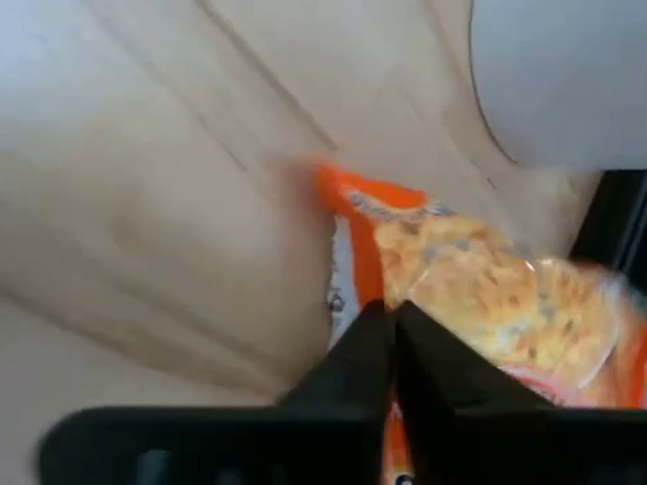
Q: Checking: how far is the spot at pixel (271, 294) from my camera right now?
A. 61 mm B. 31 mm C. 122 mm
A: C.
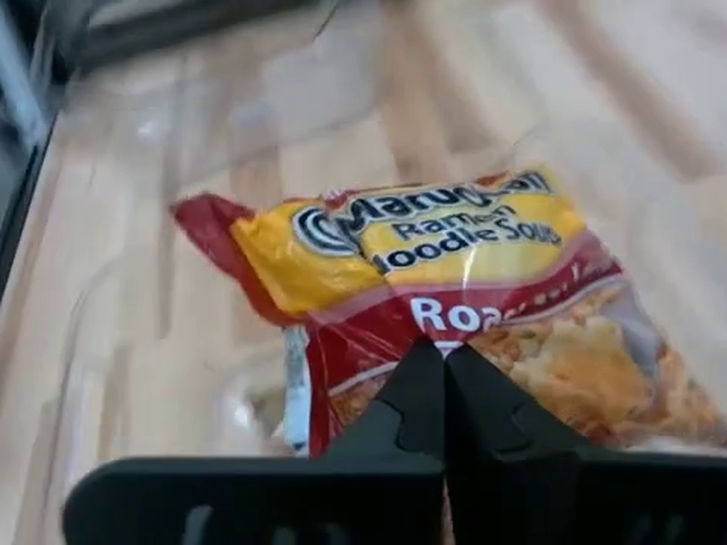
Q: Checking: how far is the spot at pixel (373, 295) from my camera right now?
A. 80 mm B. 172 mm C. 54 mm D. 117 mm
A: D.
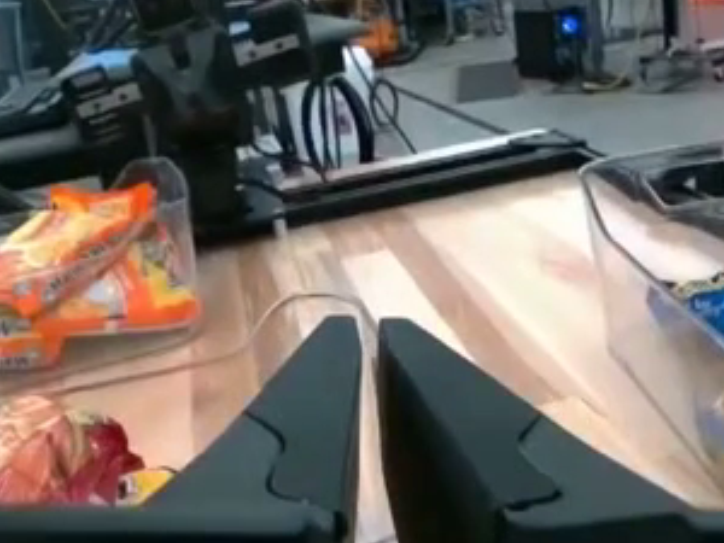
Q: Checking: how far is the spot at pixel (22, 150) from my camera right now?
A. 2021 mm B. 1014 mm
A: B.
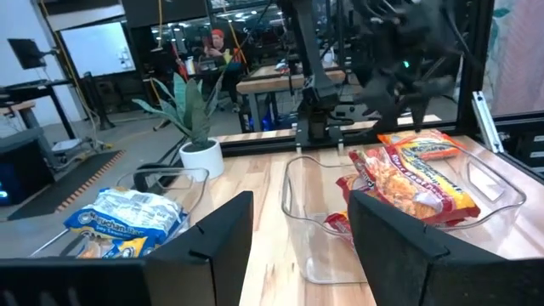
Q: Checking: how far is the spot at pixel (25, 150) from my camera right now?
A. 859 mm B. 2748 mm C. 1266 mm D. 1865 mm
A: B.
